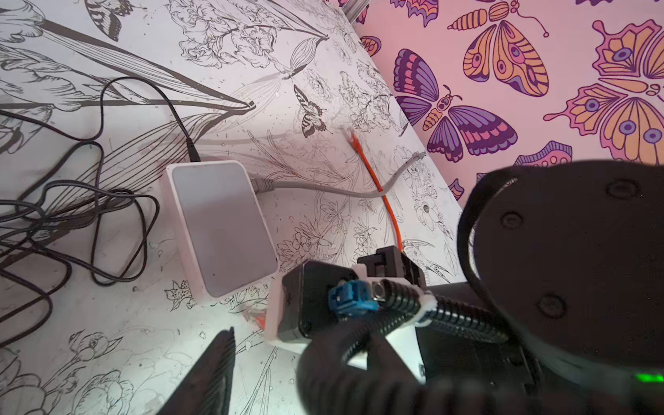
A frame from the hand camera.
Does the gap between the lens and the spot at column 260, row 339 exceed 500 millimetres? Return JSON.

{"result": false}

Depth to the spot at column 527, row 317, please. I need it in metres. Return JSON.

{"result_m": 0.092}

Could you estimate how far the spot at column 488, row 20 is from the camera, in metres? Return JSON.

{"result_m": 0.582}

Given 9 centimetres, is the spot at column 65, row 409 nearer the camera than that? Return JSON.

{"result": false}

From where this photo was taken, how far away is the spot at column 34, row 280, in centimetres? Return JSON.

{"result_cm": 13.2}

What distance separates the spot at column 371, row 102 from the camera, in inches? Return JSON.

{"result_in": 22.2}

